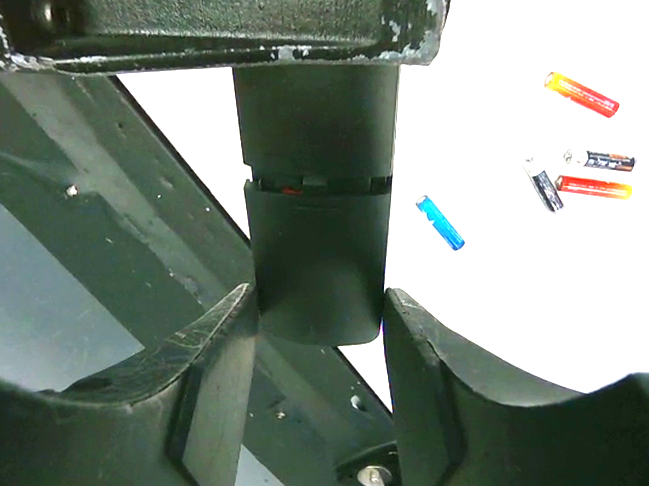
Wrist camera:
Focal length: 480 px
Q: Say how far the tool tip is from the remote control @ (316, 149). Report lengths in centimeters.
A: 5.3 centimeters
